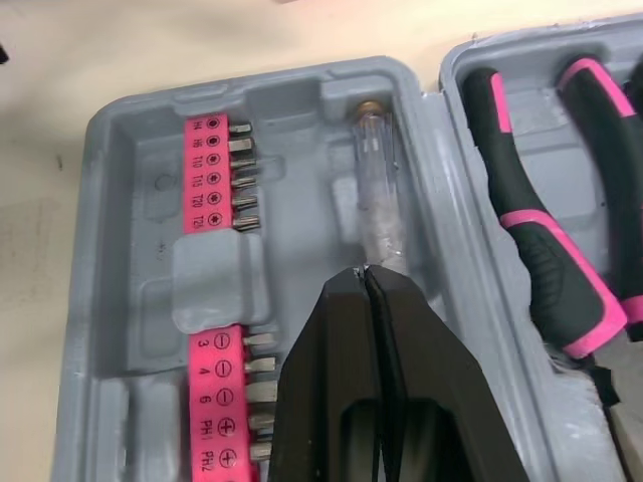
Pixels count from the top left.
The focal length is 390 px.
(1) I'd like the distance from the camera to the surface at (508,16).
Options: 27 centimeters | 17 centimeters
Solution: 17 centimeters
(2) how far apart the surface at (508,16) and the surface at (293,245)
Options: 28 centimeters | 14 centimeters
Solution: 14 centimeters
(3) How far away from the viewer does the surface at (101,162) sit?
Options: 25 centimeters | 13 centimeters
Solution: 13 centimeters
(4) Do you think the surface at (572,452) or the surface at (325,71) is closer to the camera?
Options: the surface at (325,71) | the surface at (572,452)
Solution: the surface at (572,452)
